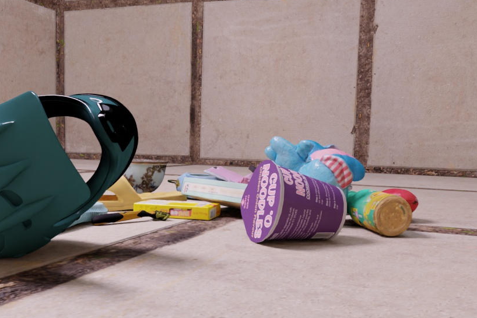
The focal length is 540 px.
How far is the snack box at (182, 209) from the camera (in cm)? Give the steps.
Edges: (133, 206), (220, 211)
Real size ≈ 16.7 cm
Size in the image = √((220 − 133)² + (211 − 206)²) = 87 px
Distance from the camera = focal length × real size / size in the image = 540 × 16.7 / 87 = 103.7 cm
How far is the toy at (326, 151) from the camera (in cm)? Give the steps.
Edges: (300, 142), (364, 168)
Real size ≈ 15.8 cm
Size in the image = √((364 − 300)² + (168 − 142)²) = 69 px
Distance from the camera = focal length × real size / size in the image = 540 × 15.8 / 69 = 123.7 cm
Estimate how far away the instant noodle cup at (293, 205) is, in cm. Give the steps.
Edges: (240, 202), (346, 202)
Real size ≈ 15.9 cm
Size in the image = 346 − 240 = 106 px
Distance from the camera = focal length × real size / size in the image = 540 × 15.9 / 106 = 81.0 cm
